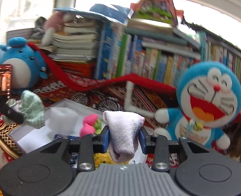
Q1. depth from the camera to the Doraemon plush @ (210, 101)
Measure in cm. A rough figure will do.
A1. 22 centimeters.

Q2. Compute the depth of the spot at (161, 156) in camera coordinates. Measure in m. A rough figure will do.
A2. 0.07 meters.

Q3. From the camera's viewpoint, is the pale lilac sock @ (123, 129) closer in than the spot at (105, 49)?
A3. Yes.

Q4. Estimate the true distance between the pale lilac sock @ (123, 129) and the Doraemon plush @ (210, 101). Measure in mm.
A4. 205 millimeters.

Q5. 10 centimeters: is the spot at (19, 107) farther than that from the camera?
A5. Yes.

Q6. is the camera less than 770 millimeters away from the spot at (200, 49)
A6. Yes.

